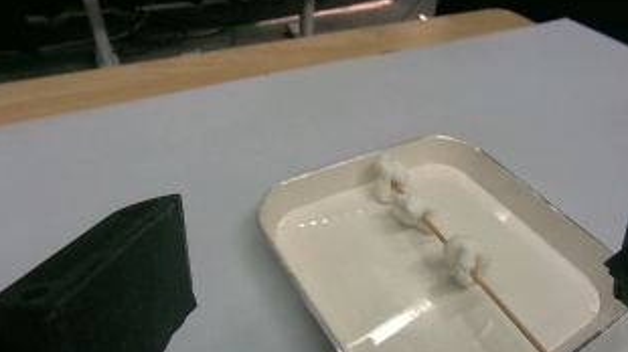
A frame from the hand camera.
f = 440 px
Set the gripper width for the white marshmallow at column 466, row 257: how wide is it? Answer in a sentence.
The breadth of the white marshmallow at column 466, row 257 is about 1.8cm.

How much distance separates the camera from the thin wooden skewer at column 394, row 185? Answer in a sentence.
Seen from the camera, the thin wooden skewer at column 394, row 185 lies at a depth of 27.1cm.

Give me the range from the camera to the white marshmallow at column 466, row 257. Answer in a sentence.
From the viewpoint of this photo, the white marshmallow at column 466, row 257 is 21.1cm away.

